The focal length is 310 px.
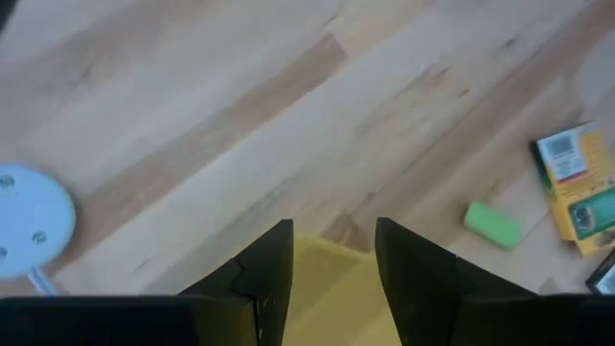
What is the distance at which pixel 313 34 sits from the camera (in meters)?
0.258

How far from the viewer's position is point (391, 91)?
267 mm

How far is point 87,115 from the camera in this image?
21.7cm

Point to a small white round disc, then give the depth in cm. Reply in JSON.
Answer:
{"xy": [31, 218], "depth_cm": 18.5}

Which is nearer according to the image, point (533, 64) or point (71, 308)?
point (71, 308)

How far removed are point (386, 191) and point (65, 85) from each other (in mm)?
250

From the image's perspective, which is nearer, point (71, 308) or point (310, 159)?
point (71, 308)

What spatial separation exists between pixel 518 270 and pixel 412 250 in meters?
0.260

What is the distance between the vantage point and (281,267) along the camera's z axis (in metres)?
0.079

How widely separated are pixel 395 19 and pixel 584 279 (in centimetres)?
29.7

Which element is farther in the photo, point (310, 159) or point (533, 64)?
point (533, 64)

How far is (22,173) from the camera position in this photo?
0.619 feet

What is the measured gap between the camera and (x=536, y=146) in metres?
0.285

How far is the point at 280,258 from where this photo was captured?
0.077 m

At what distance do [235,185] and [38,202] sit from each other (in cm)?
12.0

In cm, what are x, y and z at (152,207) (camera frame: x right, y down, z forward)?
(-11.1, 2.2, 22.0)

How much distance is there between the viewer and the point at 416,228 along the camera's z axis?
259 millimetres

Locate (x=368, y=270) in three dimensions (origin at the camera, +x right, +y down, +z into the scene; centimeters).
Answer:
(4.7, 7.5, 24.6)
